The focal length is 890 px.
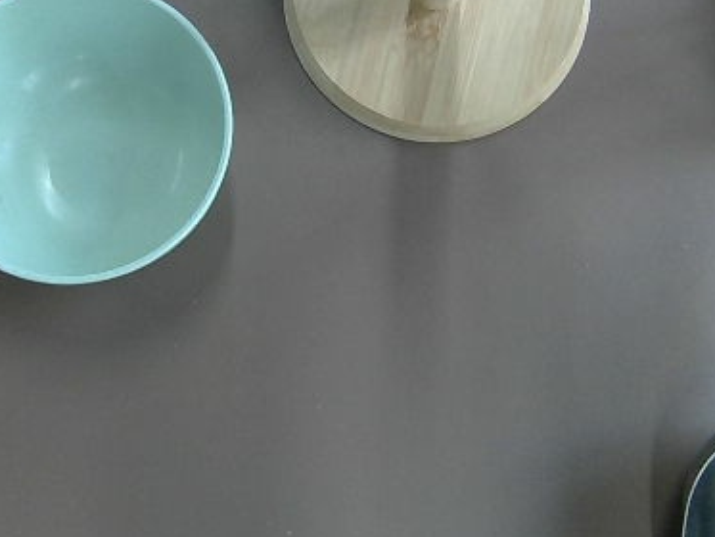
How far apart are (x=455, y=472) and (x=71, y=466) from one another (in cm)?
17.8

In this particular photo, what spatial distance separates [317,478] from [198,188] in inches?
5.65

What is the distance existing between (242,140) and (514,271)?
146 millimetres

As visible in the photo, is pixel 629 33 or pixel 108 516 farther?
pixel 629 33

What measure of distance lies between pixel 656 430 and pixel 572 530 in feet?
0.20

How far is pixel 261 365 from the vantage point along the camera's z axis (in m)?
0.42

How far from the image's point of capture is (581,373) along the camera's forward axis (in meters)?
0.42

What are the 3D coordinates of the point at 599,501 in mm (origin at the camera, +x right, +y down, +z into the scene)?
(111, 107, 411)

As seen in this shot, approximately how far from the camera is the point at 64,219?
40.9cm

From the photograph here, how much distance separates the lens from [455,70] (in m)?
0.43

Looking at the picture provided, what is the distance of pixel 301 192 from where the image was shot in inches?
16.87

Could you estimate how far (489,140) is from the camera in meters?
0.43

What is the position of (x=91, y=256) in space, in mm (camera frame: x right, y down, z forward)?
(-119, -6, 392)

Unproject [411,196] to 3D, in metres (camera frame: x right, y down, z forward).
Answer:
(0.026, -0.035, 0.430)

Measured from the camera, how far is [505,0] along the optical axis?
433mm

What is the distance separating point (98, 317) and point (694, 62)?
12.46 inches

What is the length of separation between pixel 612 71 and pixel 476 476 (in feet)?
0.68

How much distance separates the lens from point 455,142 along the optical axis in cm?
43.4

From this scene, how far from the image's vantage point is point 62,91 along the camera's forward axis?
1.350 feet

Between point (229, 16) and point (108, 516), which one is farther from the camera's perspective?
point (229, 16)
